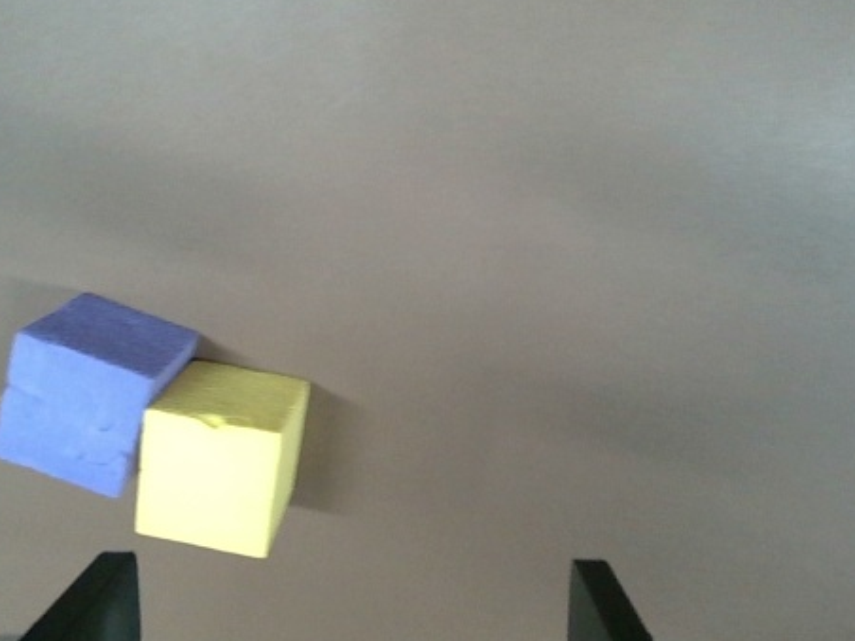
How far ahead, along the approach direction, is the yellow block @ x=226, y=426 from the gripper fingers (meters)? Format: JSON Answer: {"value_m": 0.147}
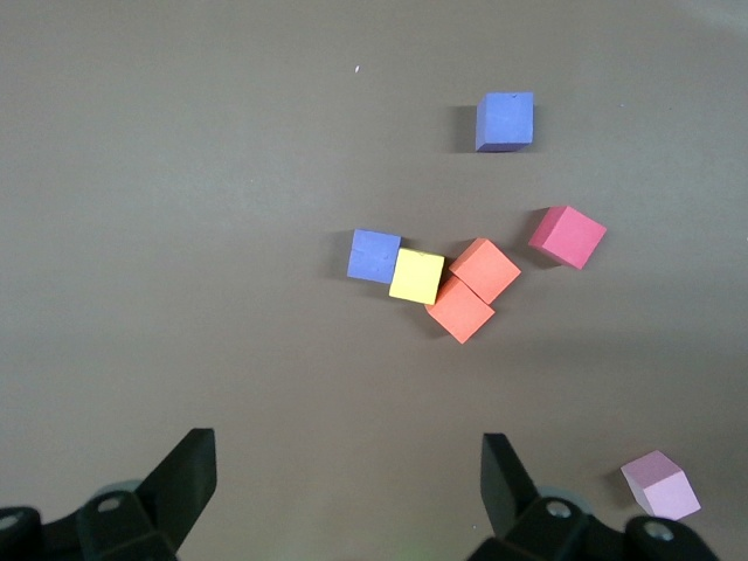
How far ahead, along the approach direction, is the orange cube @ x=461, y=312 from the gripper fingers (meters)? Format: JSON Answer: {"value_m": 0.423}
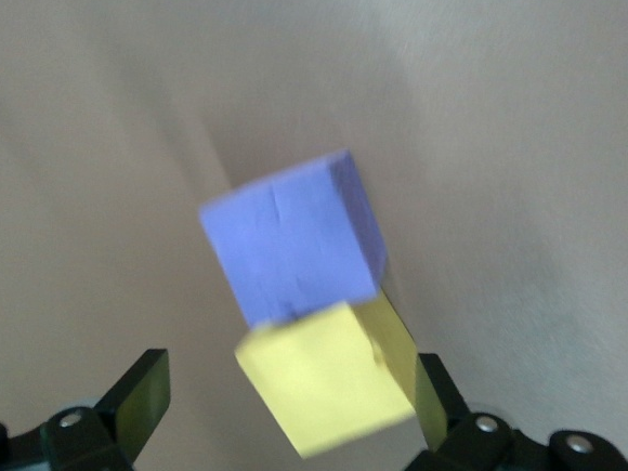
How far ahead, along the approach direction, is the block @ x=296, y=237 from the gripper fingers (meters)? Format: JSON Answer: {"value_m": 0.017}
